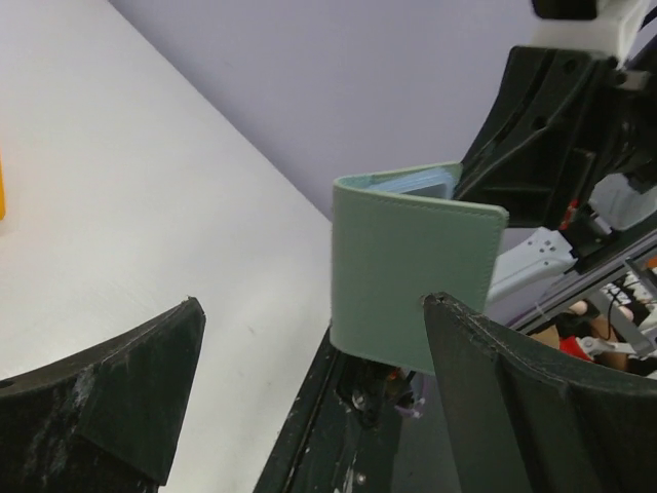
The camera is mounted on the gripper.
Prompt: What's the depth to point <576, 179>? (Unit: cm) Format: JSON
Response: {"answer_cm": 23.4}

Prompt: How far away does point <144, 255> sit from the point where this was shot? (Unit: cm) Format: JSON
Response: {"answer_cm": 43.8}

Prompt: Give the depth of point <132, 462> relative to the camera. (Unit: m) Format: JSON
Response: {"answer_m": 0.095}

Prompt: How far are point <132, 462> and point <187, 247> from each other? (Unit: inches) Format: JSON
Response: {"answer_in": 16.6}

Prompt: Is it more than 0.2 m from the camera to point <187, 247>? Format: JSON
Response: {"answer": true}

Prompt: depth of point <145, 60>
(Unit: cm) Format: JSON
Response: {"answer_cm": 71.6}

